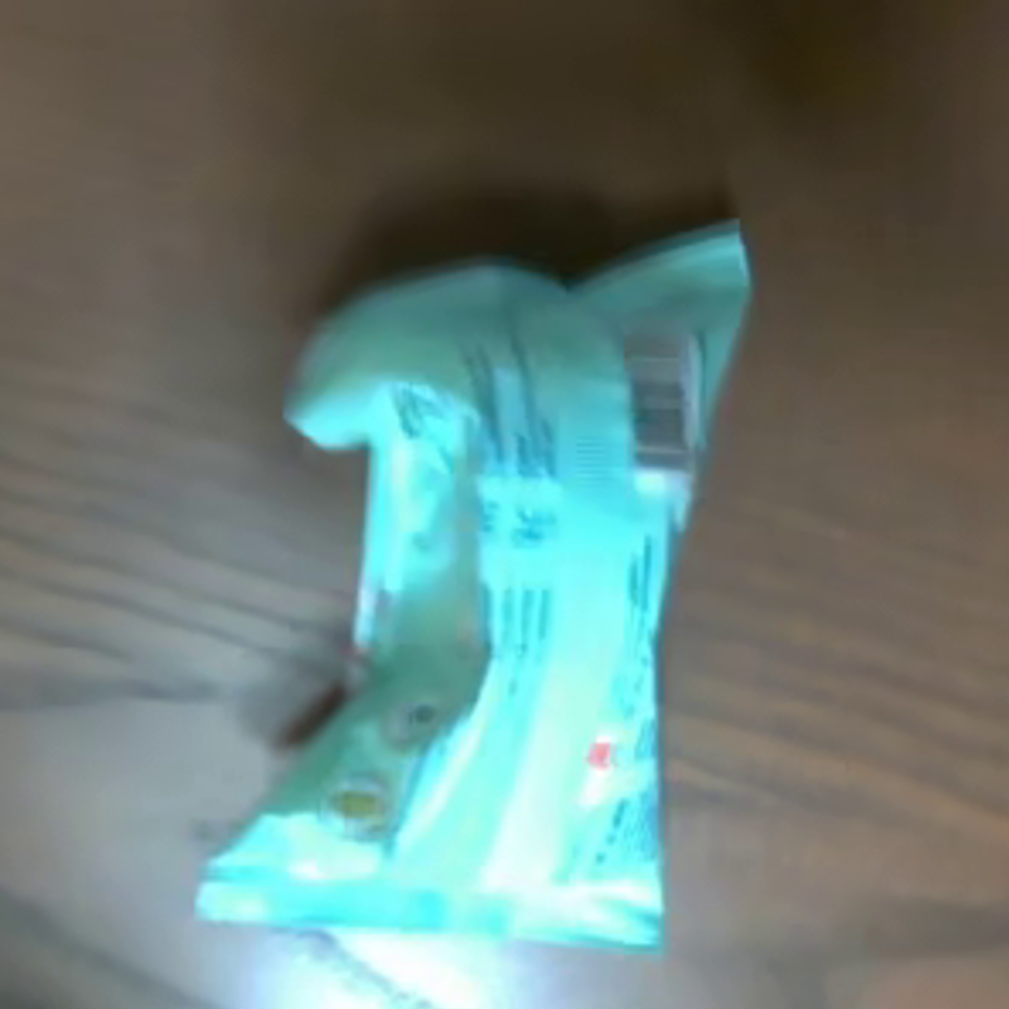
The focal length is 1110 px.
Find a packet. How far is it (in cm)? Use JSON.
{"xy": [499, 618], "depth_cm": 16.2}
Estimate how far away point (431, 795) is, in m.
0.17
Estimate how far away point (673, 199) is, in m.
0.19
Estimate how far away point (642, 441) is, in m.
0.17
